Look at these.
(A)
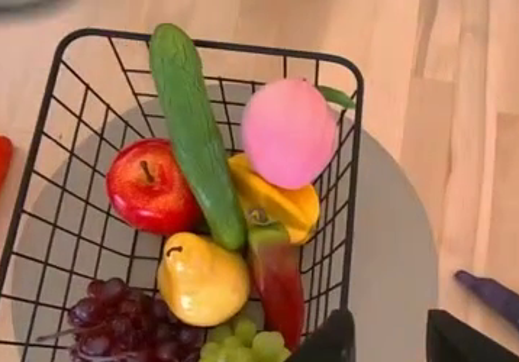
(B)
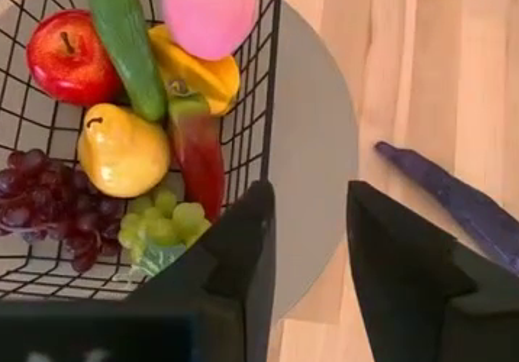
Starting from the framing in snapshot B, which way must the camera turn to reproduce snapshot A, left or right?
Left
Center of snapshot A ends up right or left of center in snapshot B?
Left
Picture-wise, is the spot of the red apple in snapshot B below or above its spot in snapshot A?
Above
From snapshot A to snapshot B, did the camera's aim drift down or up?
Down
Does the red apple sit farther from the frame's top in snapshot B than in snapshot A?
No
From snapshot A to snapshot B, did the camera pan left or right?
Right
